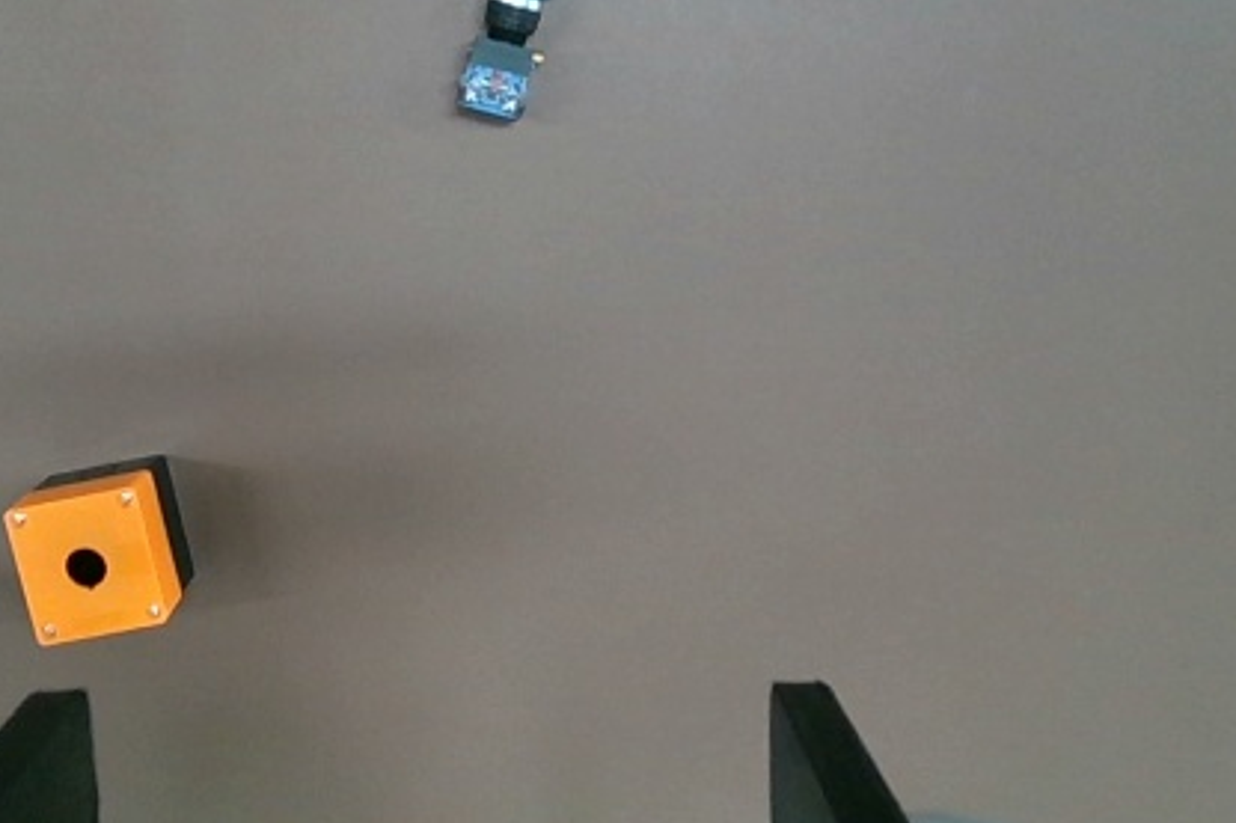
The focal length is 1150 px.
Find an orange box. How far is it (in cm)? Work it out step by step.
Pixel: (102, 557)
Edges: (16, 568), (182, 535)
Size in pixels = √((182 − 16)² + (568 − 535)²) = 169 px
Actual size ≈ 8.7 cm
Depth = focal length × actual size / size in pixels = 1150 × 8.7 / 169 = 59.2 cm
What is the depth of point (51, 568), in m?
0.612
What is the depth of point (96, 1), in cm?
63.2
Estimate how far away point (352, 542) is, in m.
0.680
